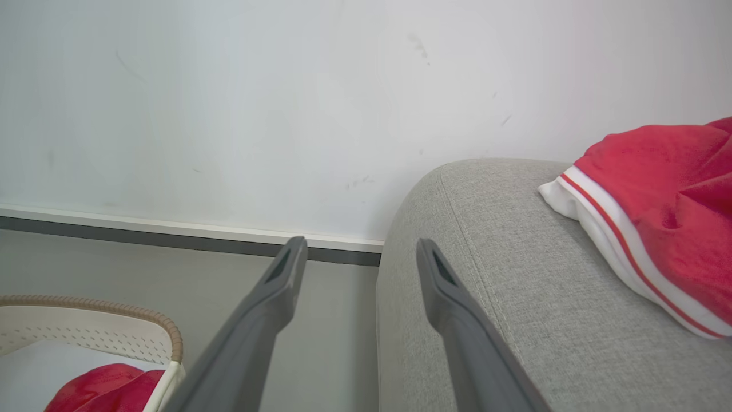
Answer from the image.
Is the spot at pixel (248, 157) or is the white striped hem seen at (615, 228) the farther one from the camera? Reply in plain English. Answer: Given the spot at pixel (248, 157) and the white striped hem seen at (615, 228), the farther one from the lens is the spot at pixel (248, 157).
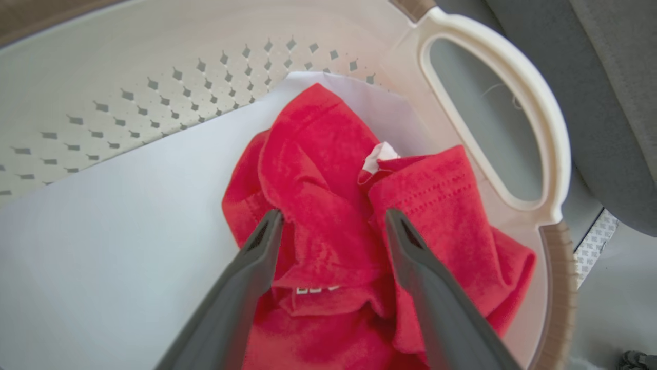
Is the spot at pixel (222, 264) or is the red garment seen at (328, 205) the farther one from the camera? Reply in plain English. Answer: Given the spot at pixel (222, 264) and the red garment seen at (328, 205), the farther one from the lens is the spot at pixel (222, 264).
